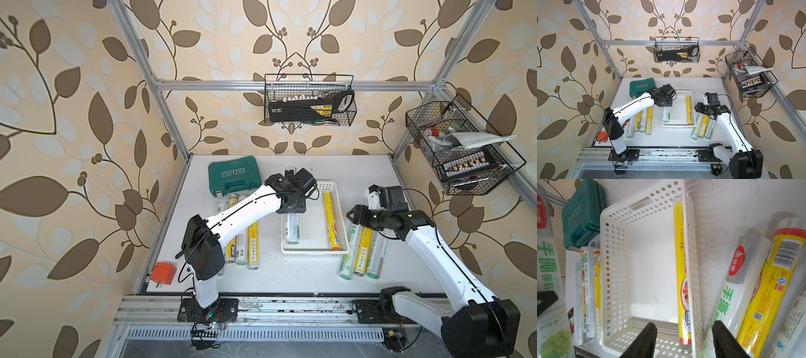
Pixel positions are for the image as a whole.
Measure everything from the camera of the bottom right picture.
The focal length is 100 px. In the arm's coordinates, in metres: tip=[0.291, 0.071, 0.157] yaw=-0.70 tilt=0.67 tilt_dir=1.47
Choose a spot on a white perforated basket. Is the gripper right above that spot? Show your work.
White perforated basket: pixel (644, 203)
Spot straight below the gripper: (709, 299)
Error right in the picture ≈ -0.149 m
Error up in the picture ≈ 0.219 m
Picture right, in the arm's axes = (cos(yaw), sin(yaw)) = (cos(-0.70), sin(-0.70)) = (0.765, -0.644)
Picture up, in the arm's axes = (-sin(yaw), cos(yaw)) = (0.644, 0.765)
Move = error right × picture right + error up × picture up = -0.149 × (0.765, -0.644) + 0.219 × (0.644, 0.765) = (0.027, 0.263) m
Target = tip + move = (0.291, 0.071) + (0.027, 0.263) = (0.318, 0.334) m
Length of the move = √(0.027² + 0.263²) = 0.264 m
Lined up (within 0.02 m)? 0.264 ≥ 0.02, so no
